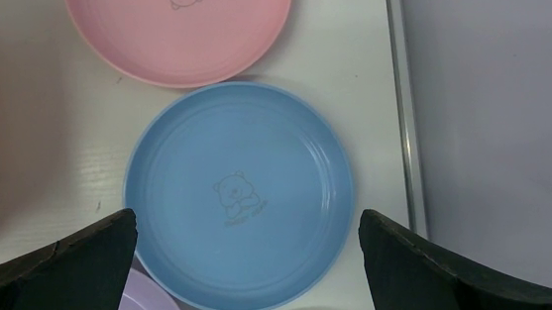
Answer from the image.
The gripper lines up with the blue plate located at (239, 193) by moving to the left.
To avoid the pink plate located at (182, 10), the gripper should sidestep right.
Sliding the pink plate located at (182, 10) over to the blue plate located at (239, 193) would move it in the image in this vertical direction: down.
